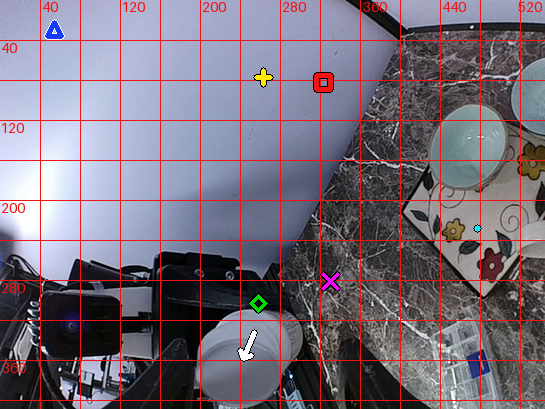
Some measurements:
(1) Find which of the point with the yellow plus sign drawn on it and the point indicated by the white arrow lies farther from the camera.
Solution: point with the yellow plus sign drawn on it
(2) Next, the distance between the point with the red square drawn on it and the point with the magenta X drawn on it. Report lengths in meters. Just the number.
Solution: 0.451
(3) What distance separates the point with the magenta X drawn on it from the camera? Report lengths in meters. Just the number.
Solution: 0.569
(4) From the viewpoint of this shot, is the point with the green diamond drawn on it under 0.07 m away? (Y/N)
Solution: N
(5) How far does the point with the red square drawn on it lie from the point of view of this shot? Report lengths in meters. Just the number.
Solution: 0.641
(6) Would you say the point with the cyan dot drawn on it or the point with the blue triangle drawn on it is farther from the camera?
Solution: point with the blue triangle drawn on it
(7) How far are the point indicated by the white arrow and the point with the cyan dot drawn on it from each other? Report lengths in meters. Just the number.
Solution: 0.365
